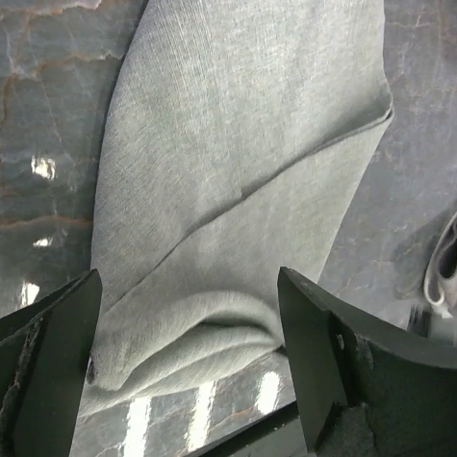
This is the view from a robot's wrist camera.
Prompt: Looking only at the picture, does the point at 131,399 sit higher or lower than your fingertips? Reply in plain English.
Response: The point at 131,399 is lower in the picture.

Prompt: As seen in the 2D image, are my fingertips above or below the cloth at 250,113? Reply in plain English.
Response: The fingertips appear below the cloth at 250,113 in the 2D image.

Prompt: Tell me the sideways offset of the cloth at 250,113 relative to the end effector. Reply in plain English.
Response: Taken left-right from the claw, the cloth at 250,113 is located 1.5 in right.

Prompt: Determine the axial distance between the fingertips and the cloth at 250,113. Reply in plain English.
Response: Measured along the approach axis, the fingertips are short of the cloth at 250,113 by 4.8 in.

